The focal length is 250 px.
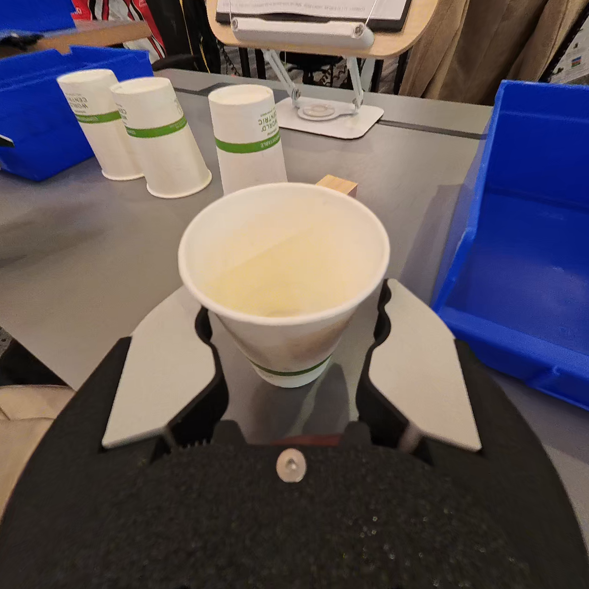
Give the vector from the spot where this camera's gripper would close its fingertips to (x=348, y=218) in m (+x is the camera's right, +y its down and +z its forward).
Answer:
(0.028, -0.029, -0.020)

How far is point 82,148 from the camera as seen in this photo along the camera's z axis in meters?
0.396

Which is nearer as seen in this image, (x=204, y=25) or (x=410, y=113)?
(x=410, y=113)

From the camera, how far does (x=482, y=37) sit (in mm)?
1002

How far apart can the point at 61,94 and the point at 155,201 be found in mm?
213

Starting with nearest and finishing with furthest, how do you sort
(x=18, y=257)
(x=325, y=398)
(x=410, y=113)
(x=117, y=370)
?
(x=117, y=370)
(x=325, y=398)
(x=18, y=257)
(x=410, y=113)

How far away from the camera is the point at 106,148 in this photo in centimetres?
33.5

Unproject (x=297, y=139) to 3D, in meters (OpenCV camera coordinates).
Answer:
(0.005, -0.273, 0.434)

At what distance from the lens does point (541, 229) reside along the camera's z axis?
266mm

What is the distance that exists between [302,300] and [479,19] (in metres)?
1.530

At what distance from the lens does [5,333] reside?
2.175 feet

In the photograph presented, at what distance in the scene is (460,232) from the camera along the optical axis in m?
0.149

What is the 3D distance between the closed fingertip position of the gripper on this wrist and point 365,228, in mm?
49

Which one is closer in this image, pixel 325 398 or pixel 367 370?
pixel 367 370

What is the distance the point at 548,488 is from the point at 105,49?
2.484ft

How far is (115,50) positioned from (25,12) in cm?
46.5

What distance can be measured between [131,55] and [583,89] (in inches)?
23.63

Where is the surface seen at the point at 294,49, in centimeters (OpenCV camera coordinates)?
(0.0, -35.7, 36.1)

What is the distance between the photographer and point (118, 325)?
0.693ft

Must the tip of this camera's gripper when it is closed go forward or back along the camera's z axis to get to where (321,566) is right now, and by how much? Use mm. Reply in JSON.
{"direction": "back", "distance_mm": 106}

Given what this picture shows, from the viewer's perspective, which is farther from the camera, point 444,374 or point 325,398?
point 325,398

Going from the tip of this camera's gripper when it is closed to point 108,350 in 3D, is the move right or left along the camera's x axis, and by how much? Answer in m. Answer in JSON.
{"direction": "left", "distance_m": 0.148}

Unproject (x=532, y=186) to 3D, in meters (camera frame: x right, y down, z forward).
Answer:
(0.286, -0.129, 0.296)

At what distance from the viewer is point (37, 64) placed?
0.451 m

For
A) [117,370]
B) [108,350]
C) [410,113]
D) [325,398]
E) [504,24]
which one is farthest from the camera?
[504,24]

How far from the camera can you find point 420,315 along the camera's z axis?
9.7 centimetres

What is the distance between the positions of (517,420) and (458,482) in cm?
2.5
